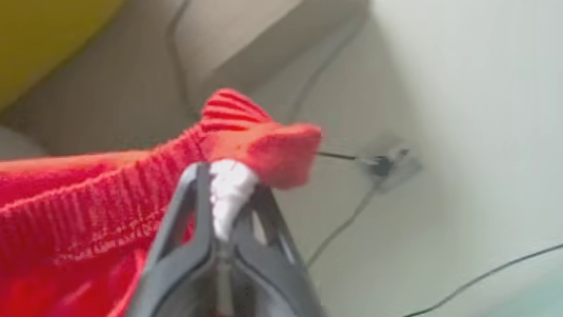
point (84,55) range from camera: 794 millimeters
camera-to-point (358,102) distance: 1039 millimeters
point (109,141) z distance from camera: 788 millimeters
point (446,7) to point (440,285) dist: 532 millimeters
